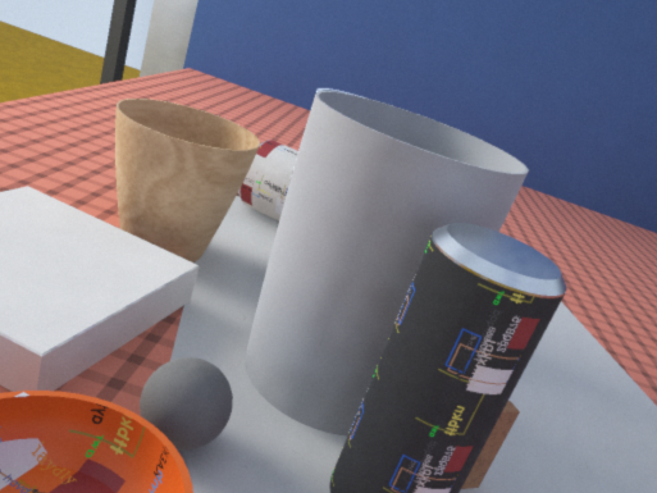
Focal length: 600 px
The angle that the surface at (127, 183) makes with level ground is 78°.
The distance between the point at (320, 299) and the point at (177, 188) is 14.9 cm.
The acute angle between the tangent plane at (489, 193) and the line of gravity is 1°.
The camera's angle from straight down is 69°.
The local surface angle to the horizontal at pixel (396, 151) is 89°.
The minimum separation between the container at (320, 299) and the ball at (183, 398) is 3.6 cm.
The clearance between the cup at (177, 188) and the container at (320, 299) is 6.7 cm.
